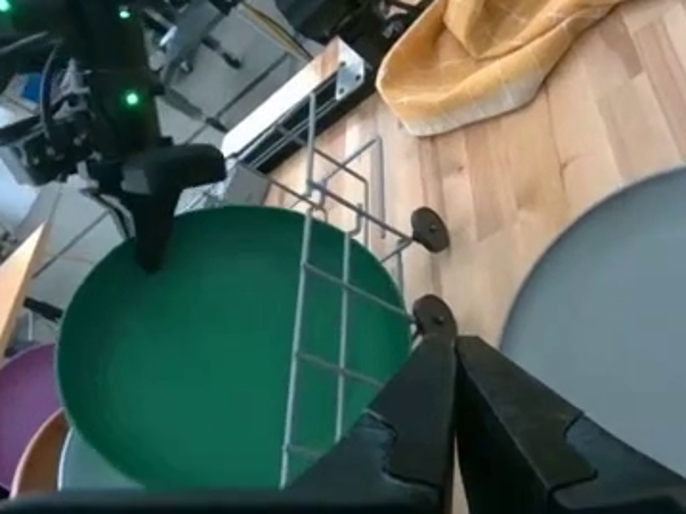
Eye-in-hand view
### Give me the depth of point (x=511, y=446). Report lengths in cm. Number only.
6.8

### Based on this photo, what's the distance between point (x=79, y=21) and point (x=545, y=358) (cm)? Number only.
39.7

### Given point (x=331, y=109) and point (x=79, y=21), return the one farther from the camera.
point (x=331, y=109)

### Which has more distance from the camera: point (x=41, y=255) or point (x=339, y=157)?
point (x=41, y=255)

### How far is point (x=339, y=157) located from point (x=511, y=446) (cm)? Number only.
72.7

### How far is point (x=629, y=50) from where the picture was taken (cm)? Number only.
49.6

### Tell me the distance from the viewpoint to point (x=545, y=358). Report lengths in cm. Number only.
43.6

